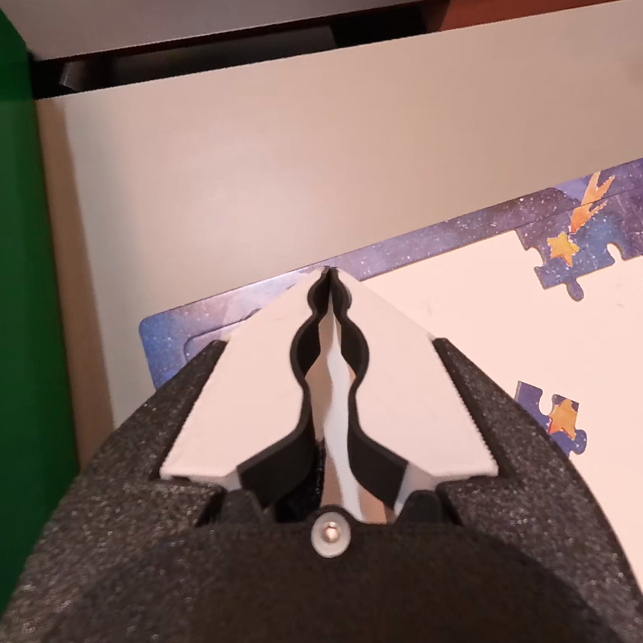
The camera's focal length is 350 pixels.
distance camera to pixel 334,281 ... 124 millimeters
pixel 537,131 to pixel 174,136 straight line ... 180 millimeters
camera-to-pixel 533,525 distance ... 57 millimeters
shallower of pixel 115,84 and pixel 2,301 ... Pixel 2,301
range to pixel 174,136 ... 165 millimeters
